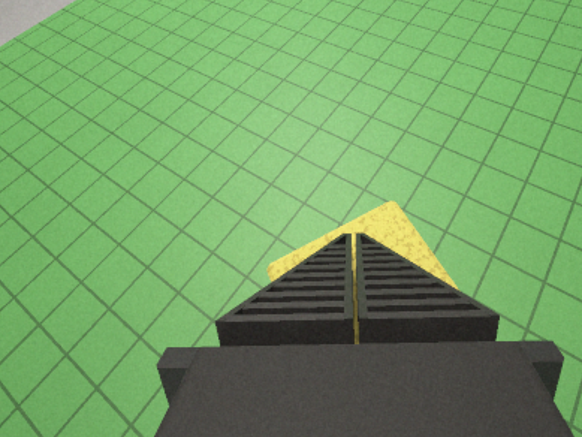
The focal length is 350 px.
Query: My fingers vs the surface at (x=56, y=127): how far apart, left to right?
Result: Left 219 millimeters
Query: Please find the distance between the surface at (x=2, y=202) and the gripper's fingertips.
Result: 241 millimeters
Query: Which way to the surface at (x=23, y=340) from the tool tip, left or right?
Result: Left
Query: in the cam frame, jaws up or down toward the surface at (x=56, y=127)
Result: Up
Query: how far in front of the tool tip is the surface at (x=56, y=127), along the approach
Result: 130 millimeters
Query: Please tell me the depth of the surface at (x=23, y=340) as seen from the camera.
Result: 177 millimeters
